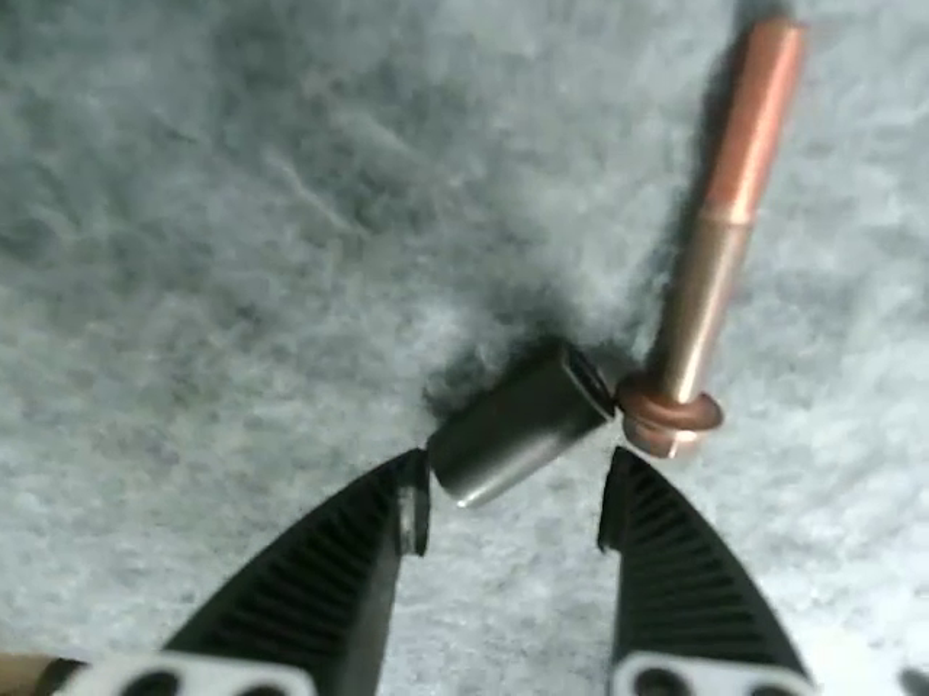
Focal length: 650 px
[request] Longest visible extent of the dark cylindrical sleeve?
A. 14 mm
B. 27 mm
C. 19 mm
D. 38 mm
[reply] D.
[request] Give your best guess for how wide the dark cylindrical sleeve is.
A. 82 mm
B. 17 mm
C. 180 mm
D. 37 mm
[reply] B.
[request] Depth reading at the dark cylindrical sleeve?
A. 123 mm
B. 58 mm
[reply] A.
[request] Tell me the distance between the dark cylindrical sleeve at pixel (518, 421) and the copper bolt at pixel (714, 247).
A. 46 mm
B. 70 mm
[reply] A.
